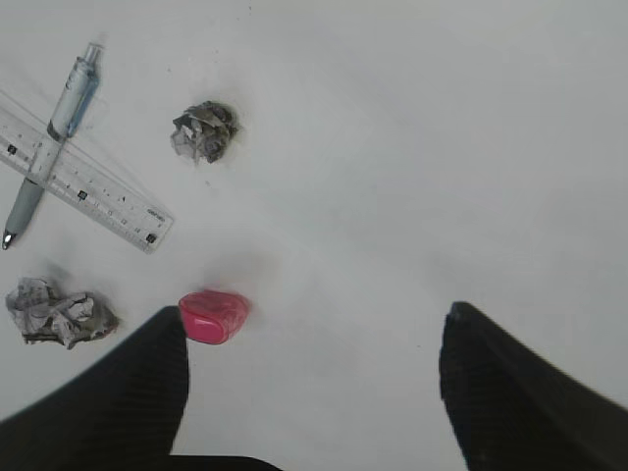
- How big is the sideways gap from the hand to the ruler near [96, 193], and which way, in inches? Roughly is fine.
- left by 5 in
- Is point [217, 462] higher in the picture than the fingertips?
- no
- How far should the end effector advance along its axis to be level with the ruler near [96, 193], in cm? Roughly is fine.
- about 19 cm
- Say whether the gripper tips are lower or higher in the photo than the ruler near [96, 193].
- lower
